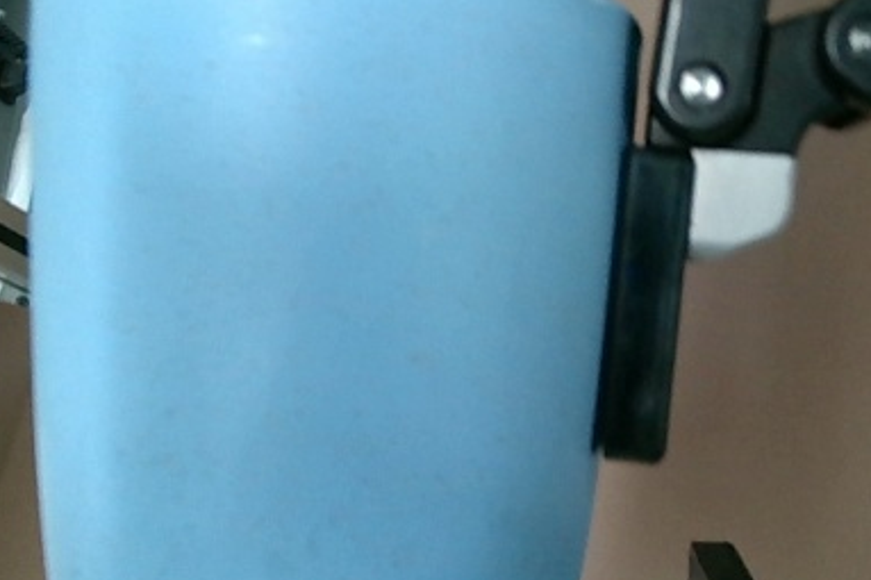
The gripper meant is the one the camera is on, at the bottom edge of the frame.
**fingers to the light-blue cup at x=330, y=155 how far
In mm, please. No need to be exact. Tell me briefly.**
Approximately 103 mm.

